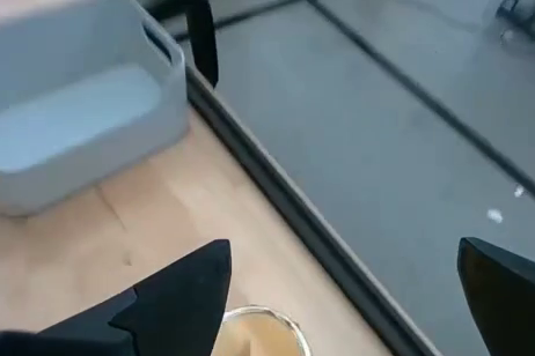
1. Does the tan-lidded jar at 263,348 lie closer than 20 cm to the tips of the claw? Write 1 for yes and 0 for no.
1
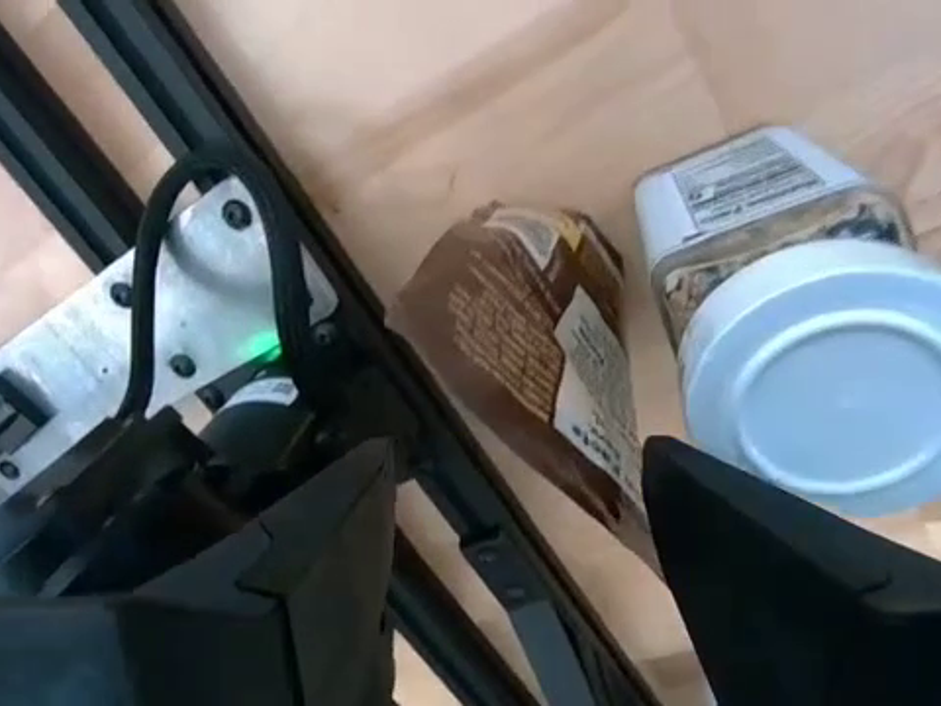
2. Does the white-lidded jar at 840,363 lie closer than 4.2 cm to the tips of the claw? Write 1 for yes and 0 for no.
0
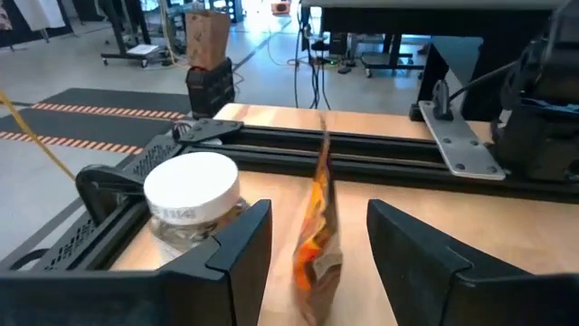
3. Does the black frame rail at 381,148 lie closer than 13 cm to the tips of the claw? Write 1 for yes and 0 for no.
0
